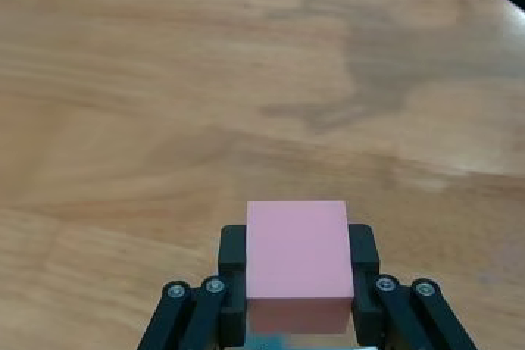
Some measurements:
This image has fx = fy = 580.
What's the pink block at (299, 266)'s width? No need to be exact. Roughly 0.03 m.
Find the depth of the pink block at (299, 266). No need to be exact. Roughly 0.16 m.
